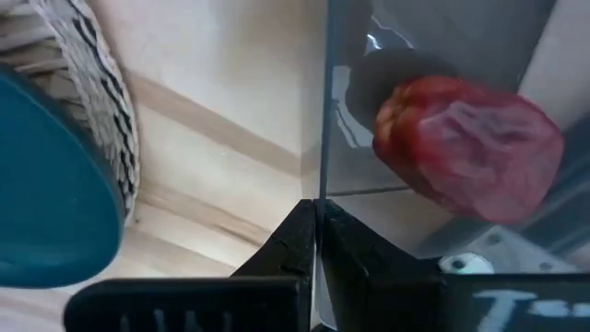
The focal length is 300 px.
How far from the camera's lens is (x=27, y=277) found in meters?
0.272

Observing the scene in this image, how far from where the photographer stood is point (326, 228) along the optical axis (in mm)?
91

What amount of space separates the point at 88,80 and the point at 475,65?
23.1 cm

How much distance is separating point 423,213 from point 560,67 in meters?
0.122

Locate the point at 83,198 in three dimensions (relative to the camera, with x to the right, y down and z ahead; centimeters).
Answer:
(-15.8, 2.5, 22.3)

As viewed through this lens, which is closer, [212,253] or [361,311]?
[361,311]

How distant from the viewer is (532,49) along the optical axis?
163 millimetres

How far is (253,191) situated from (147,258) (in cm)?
13.0

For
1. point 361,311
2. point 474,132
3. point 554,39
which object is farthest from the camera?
point 554,39

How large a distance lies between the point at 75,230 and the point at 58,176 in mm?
55

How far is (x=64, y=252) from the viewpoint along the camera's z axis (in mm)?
257

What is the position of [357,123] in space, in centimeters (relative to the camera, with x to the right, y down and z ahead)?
(4.0, -2.7, 19.3)

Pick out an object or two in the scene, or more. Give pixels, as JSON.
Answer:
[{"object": "clear box", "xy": [415, 55]}]

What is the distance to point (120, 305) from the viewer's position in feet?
0.115

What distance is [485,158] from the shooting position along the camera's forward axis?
0.449 feet

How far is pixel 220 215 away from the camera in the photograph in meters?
0.244

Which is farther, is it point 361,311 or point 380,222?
point 380,222

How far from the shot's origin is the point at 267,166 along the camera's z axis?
21.5 centimetres
